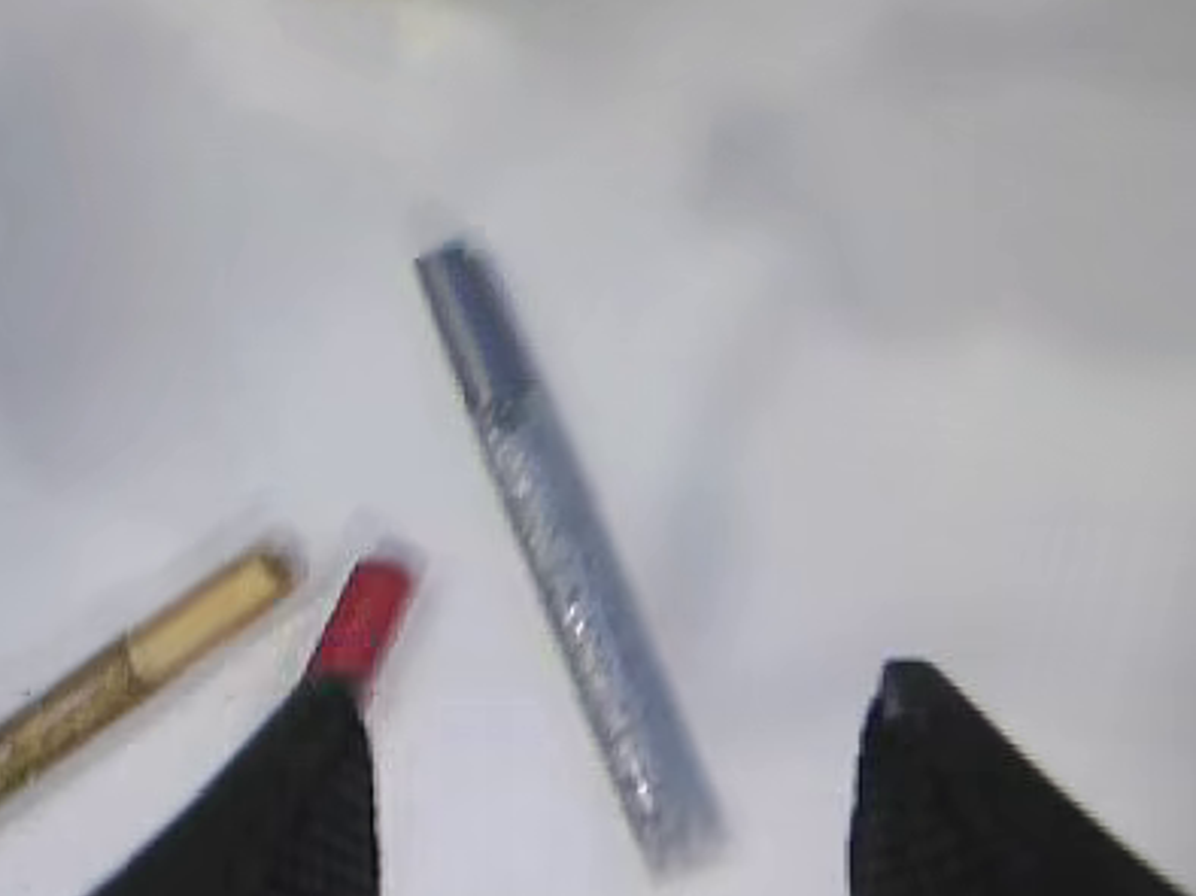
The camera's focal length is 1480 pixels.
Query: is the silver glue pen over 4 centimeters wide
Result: No.
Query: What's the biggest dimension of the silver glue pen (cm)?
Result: 13.0 centimeters.
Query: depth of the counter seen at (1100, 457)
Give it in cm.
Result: 28.3 centimeters.
